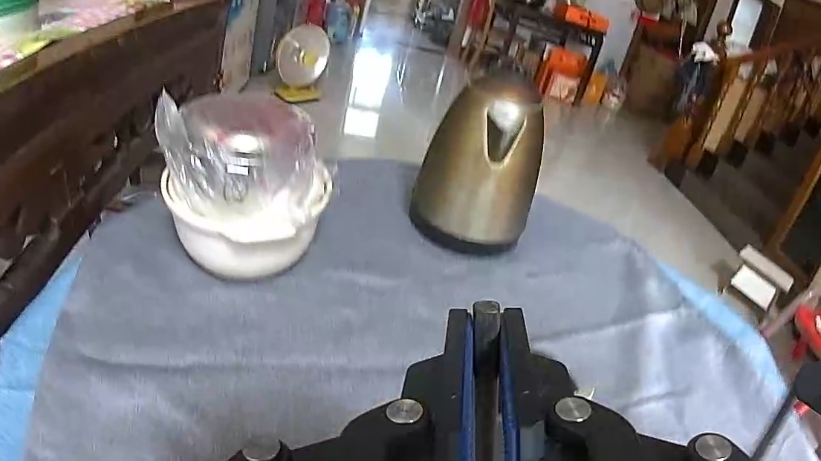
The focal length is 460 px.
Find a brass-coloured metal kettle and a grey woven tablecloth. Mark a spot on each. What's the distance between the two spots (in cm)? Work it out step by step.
Brass-coloured metal kettle: pixel (483, 164), depth: about 51.5 cm
Grey woven tablecloth: pixel (197, 364), depth: about 30.8 cm
Offset across the image: about 29.7 cm
Depth offset = 51.5 - 30.8 = 20.7 cm
Distance = sqrt(offset across the image^2 + depth offset^2) = sqrt(29.7^2 + 20.7^2) = 36.2 cm
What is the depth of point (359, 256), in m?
0.50
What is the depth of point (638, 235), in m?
2.13
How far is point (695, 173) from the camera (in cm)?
292.3
